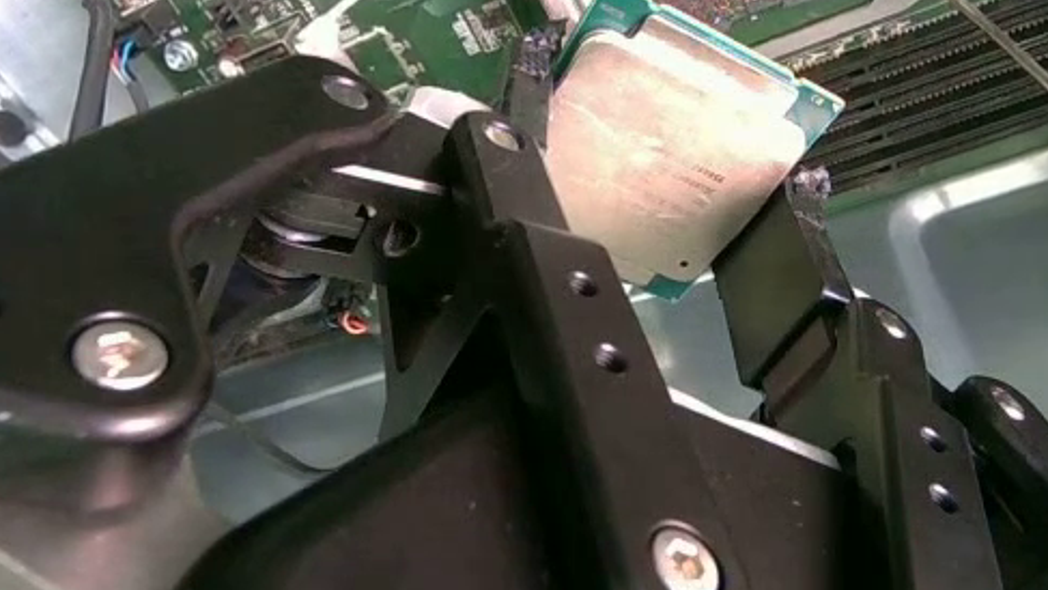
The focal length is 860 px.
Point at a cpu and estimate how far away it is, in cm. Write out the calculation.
Location: (696, 108)
Endpoints: (554, 82), (761, 206)
Span in pixels = sqrt((761 - 554)^2 + (206 - 82)^2) = 241 px
True span ≈ 4.2 cm
Distance = focal length * true span / span in pixels = 860 * 4.2 / 241 = 15.0 cm
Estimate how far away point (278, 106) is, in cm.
9.9
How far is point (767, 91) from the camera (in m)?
0.141
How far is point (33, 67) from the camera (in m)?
0.230
